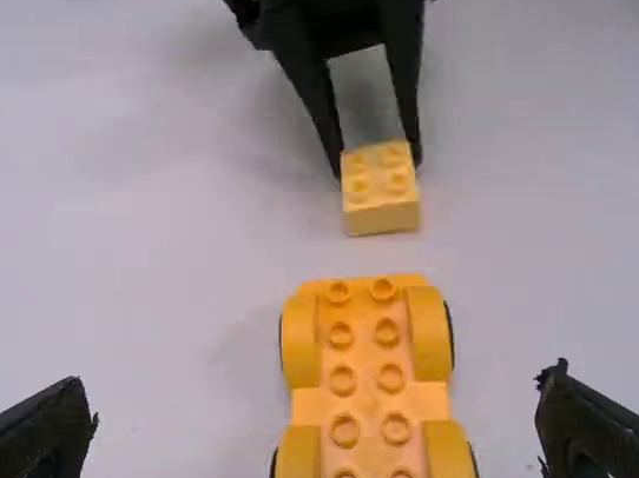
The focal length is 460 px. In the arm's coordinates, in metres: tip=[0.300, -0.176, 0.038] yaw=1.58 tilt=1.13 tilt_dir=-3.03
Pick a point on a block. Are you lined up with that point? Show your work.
Block: pixel (379, 183)
Spot straight below the gripper: (353, 457)
Offset right in the image ≈ 0.017 m
Offset up in the image ≈ 0.111 m
Image right, in the arm's axes = (cos(yaw), sin(yaw)) = (cos(1.58), sin(1.58)) = (-0.009, 1.000)
Image up, in the arm's axes = (-sin(yaw), cos(yaw)) = (-1.000, -0.009)
Move = offset right · image right + offset up · image up = 0.017 · (-0.009, 1.000) + 0.111 · (-1.000, -0.009) = (-0.111, 0.016) m
Goal = tip + move = (0.300, -0.176) + (-0.111, 0.016) = (0.189, -0.160) m
Length of the move = √((-0.111)² + 0.016²) = 0.112 m
Lined up (within 0.02 m)? 0.112 ≥ 0.02, so no
